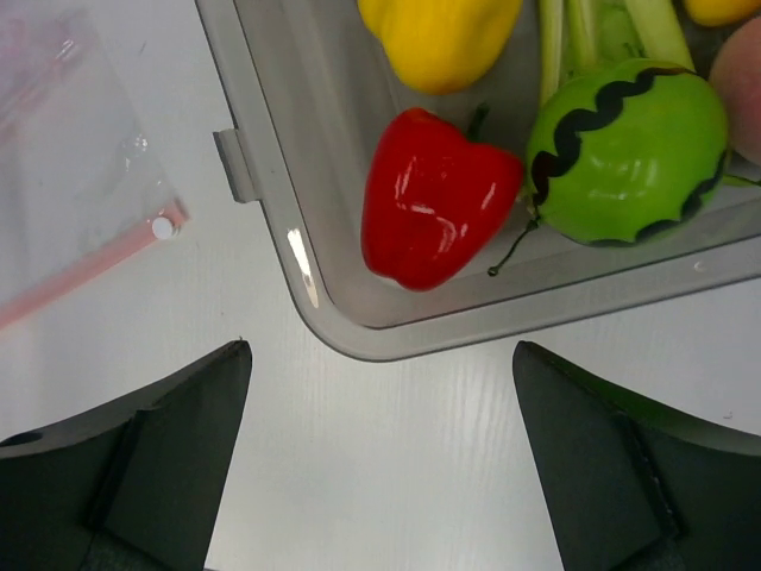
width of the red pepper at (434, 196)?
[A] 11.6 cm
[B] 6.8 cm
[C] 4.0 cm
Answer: [B] 6.8 cm
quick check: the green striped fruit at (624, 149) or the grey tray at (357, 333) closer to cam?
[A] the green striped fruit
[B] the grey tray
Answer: [A] the green striped fruit
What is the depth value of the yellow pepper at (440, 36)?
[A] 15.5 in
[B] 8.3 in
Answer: [B] 8.3 in
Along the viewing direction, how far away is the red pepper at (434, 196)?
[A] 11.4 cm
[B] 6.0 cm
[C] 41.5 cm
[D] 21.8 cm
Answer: [D] 21.8 cm
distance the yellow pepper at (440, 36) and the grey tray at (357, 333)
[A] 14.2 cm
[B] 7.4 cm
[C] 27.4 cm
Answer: [A] 14.2 cm
